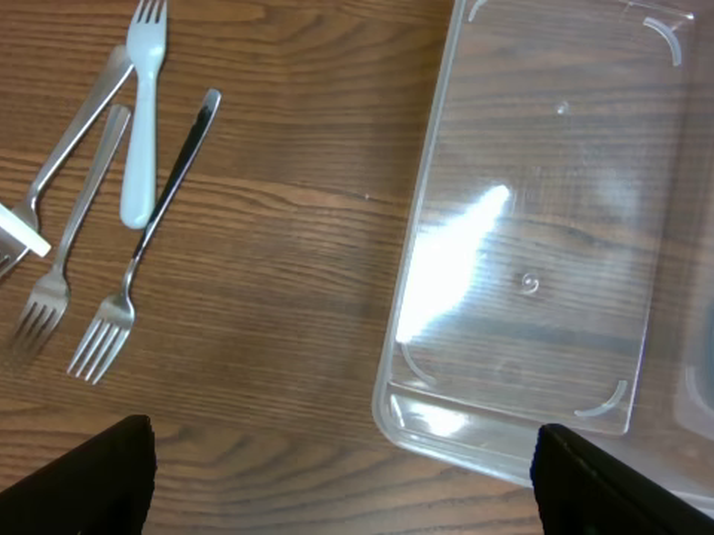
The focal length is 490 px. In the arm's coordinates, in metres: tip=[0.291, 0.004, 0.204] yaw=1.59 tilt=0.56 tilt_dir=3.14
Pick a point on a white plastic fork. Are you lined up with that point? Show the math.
White plastic fork: at (148, 23)
Spot straight below the gripper: (339, 358)
Error right in the image ≈ -0.130 m
Error up in the image ≈ 0.221 m
Image right, in the arm's axes = (cos(yaw), sin(yaw)) = (cos(1.59), sin(1.59)) = (-0.019, 1.000)
Image up, in the arm's axes = (-sin(yaw), cos(yaw)) = (-1.000, -0.019)
Move = error right × image right + error up × image up = -0.130 × (-0.019, 1.000) + 0.221 × (-1.000, -0.019) = (-0.219, -0.134) m
Target = tip + move = (0.291, 0.004) + (-0.219, -0.134) = (0.072, -0.130) m
Distance to move = √((-0.219)² + (-0.134)²) = 0.257 m
Lined up (within 0.02 m)? 0.257 ≥ 0.02, so no
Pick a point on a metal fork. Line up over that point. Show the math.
Metal fork: at (109, 332)
Spot straight below the gripper: (339, 358)
Error right in the image ≈ -0.147 m
Error up in the image ≈ 0.016 m
Image right, in the arm's axes = (cos(yaw), sin(yaw)) = (cos(1.59), sin(1.59)) = (-0.019, 1.000)
Image up, in the arm's axes = (-sin(yaw), cos(yaw)) = (-1.000, -0.019)
Move = error right × image right + error up × image up = -0.147 × (-0.019, 1.000) + 0.016 × (-1.000, -0.019) = (-0.013, -0.147) m
Target = tip + move = (0.291, 0.004) + (-0.013, -0.147) = (0.278, -0.143) m
Distance to move = √((-0.013)² + (-0.147)²) = 0.148 m
Lined up before moving (within 0.02 m)? 0.148 ≥ 0.02, so no
